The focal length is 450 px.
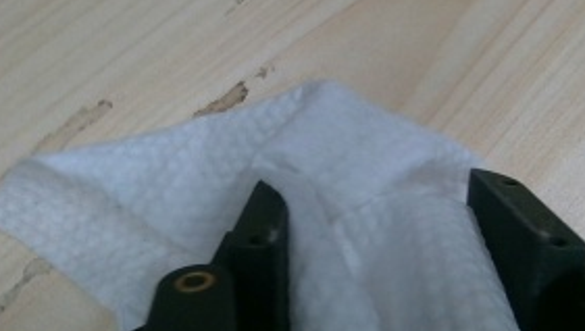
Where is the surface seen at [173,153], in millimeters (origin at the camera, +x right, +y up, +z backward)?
(-26, 3, -104)

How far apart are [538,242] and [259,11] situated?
0.10 m

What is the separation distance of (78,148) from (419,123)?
90 mm

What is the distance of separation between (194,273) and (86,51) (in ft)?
0.31

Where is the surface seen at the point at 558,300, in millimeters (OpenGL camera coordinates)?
(42, -21, -66)

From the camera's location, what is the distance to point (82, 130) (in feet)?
0.42

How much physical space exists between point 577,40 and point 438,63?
0.133ft

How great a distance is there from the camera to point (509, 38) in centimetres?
12.2

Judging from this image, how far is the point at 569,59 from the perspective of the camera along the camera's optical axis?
0.12 meters

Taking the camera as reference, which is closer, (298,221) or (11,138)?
(298,221)

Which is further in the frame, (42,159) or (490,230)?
(42,159)

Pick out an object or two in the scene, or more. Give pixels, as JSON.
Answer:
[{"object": "crumpled white tissue", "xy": [321, 207]}]

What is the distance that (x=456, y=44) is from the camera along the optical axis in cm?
12.3

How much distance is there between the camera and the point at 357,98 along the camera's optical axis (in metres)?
0.12

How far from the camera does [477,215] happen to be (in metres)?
0.09

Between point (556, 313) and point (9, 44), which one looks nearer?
point (556, 313)

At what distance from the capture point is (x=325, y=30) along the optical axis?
12.9 centimetres

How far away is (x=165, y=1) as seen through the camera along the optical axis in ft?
0.46
